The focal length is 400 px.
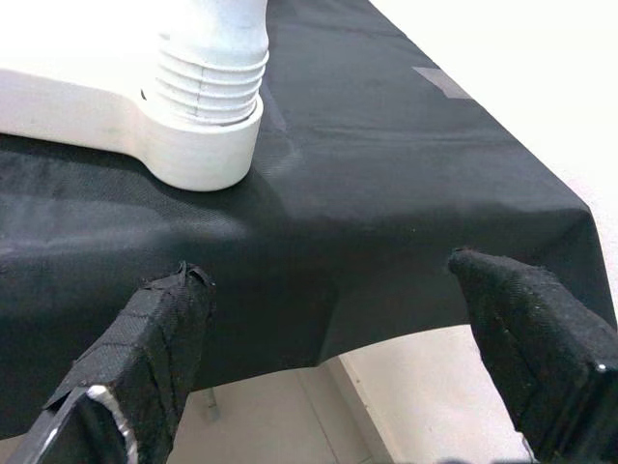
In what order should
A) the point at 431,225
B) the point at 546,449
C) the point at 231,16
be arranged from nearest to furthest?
the point at 546,449 → the point at 231,16 → the point at 431,225

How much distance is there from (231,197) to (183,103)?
52 millimetres

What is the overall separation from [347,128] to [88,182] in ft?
0.59

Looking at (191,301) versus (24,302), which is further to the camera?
(24,302)

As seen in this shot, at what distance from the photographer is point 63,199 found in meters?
0.18

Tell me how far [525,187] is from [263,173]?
0.21 metres

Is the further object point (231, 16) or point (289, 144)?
point (289, 144)

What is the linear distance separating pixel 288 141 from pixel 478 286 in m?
0.19

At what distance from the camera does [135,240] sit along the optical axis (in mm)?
177

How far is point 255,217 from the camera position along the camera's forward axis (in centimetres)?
20.3

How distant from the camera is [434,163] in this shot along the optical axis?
0.962 feet

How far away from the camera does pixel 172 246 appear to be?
0.18m

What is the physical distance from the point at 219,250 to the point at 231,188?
40 mm

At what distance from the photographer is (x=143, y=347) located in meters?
0.07

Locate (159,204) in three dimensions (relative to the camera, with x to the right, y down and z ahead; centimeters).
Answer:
(-7.4, -1.3, 19.1)

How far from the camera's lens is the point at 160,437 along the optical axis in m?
0.08

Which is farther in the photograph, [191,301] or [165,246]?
[165,246]

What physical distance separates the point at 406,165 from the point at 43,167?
8.56 inches

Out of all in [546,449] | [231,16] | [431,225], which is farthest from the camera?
[431,225]

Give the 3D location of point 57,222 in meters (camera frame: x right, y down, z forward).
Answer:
(-0.111, -0.004, 0.171)

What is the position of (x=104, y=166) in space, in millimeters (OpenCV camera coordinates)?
(-104, -33, 198)

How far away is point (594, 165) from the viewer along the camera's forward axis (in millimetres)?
402

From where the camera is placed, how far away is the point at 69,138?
0.641ft
